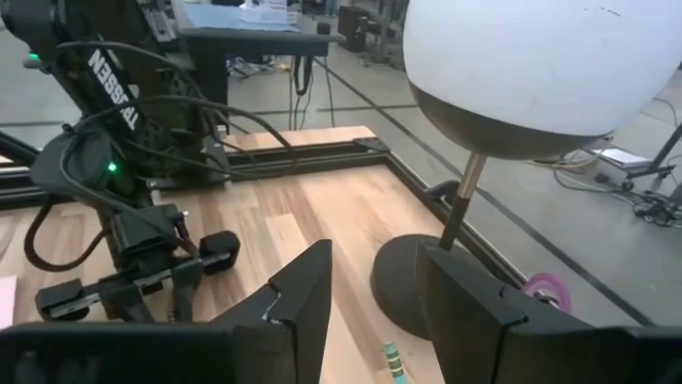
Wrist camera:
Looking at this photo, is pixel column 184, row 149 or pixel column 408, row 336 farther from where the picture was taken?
pixel column 184, row 149
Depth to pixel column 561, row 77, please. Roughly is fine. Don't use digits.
twenty-one centimetres
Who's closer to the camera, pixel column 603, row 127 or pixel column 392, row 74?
pixel column 603, row 127
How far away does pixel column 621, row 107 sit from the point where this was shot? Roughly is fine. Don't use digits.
twenty-three centimetres
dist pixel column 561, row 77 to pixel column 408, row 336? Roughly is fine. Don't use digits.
twenty-nine centimetres
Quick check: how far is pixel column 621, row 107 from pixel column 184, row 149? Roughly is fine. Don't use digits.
fifty-one centimetres
